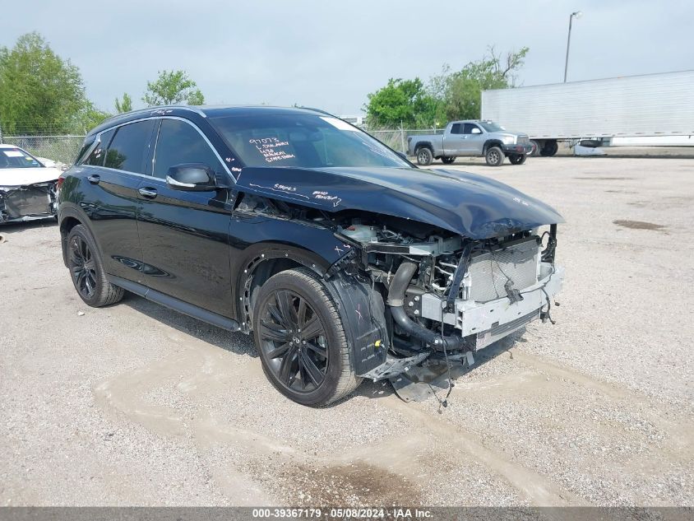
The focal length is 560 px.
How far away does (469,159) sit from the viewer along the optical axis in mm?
30536

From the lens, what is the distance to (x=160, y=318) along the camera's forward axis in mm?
5514

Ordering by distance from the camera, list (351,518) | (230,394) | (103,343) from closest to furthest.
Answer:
(351,518), (230,394), (103,343)

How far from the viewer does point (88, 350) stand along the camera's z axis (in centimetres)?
481

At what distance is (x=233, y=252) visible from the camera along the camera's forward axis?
3847 millimetres

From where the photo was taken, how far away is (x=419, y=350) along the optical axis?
3489 mm

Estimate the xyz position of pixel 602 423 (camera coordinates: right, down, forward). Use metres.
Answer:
(1.56, 0.99, 3.43)

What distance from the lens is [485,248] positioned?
3424mm

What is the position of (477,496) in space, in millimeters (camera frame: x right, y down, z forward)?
(654, 1185, 2815)

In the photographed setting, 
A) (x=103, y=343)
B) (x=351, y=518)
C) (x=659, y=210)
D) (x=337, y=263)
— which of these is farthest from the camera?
(x=659, y=210)

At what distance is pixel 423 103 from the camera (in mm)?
43441

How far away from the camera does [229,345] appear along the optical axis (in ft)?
15.6

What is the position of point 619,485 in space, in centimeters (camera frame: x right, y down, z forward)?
(139, 114, 286)

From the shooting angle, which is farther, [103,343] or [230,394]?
[103,343]

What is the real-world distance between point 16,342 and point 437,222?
4.08 meters

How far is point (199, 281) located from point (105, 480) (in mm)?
1606

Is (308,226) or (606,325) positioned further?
(606,325)

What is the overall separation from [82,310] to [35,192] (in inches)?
248

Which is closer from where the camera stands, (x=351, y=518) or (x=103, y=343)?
(x=351, y=518)

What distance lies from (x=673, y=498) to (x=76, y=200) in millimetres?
5461

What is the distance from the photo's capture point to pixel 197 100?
1514 inches

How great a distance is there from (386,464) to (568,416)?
1.25m

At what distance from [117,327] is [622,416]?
4.31 meters
